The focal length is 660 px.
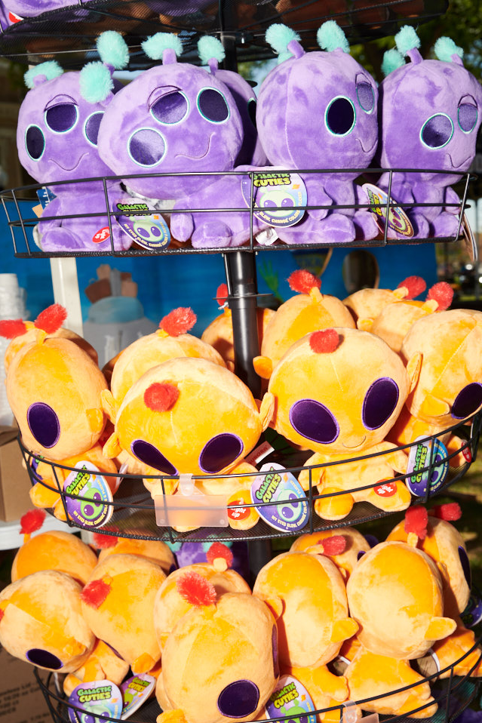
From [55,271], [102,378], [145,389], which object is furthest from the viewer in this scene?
[55,271]

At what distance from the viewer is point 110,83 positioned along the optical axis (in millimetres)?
855

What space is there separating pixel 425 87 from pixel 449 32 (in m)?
5.10

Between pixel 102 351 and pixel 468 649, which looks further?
pixel 102 351

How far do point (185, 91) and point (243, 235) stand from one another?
0.59 feet

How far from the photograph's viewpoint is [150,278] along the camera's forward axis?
184 cm

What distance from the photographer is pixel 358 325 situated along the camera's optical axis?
103 cm

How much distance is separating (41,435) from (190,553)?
1.39 ft

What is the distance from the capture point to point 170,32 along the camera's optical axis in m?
0.95

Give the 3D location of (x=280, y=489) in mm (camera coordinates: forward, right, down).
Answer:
(771, 46, 149)

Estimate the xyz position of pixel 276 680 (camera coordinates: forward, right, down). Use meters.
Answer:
(0.85, 0.05, 0.41)

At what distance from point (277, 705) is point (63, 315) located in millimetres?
603

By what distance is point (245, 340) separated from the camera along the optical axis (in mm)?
958

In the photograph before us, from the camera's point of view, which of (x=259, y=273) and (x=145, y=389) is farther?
(x=259, y=273)

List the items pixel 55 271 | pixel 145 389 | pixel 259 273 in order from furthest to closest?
1. pixel 259 273
2. pixel 55 271
3. pixel 145 389

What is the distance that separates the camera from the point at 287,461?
96 centimetres

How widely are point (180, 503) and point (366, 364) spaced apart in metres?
0.27

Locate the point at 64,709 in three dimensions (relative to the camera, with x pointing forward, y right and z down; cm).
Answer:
(100, -27, 53)

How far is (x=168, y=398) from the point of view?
2.34 ft

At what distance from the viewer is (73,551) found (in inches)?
43.0

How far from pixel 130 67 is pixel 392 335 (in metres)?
0.65

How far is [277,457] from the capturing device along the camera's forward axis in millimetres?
990

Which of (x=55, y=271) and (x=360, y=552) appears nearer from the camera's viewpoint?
(x=360, y=552)
